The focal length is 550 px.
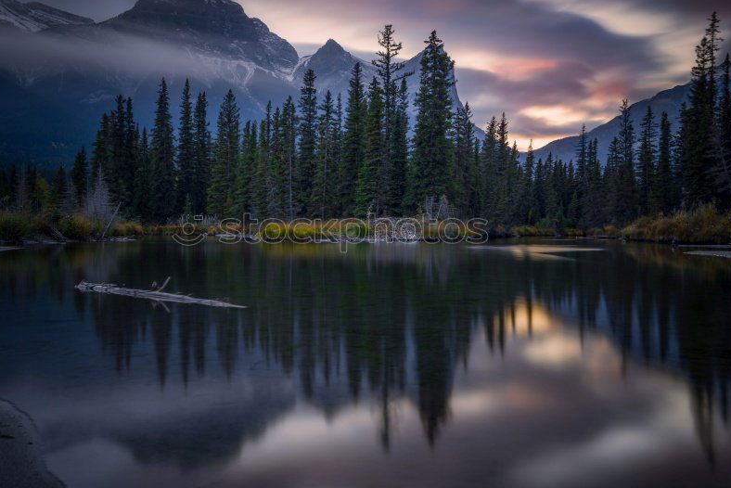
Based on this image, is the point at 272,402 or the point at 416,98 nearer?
the point at 272,402

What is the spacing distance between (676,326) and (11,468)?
12.5m

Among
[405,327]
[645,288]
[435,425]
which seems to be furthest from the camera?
[645,288]

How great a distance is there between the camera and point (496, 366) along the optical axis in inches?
346

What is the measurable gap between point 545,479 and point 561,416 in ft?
6.22

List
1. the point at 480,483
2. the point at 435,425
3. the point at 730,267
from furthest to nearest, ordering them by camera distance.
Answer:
the point at 730,267 → the point at 435,425 → the point at 480,483

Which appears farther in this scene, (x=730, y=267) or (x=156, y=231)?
(x=156, y=231)

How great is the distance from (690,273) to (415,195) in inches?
1577

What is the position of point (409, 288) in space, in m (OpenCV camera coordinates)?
(1.44, 1.45, 18.30)

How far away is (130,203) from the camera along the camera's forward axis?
75954 mm

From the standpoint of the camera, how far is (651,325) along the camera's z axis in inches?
492

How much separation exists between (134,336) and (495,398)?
22.5 feet

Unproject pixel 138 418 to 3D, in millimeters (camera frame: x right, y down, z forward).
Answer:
(-2517, 1939, 5978)

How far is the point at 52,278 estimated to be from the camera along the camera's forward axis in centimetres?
1928

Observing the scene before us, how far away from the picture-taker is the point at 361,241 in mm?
55342

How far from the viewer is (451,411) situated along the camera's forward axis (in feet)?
21.6

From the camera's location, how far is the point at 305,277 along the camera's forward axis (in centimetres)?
2108

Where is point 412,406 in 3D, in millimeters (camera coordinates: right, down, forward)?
(553, 1947, 6664)

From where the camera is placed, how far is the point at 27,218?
4125 centimetres

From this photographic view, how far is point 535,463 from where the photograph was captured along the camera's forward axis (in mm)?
5167

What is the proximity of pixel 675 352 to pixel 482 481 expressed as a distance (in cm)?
679

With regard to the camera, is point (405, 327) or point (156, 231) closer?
point (405, 327)

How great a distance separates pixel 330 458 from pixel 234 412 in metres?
1.70
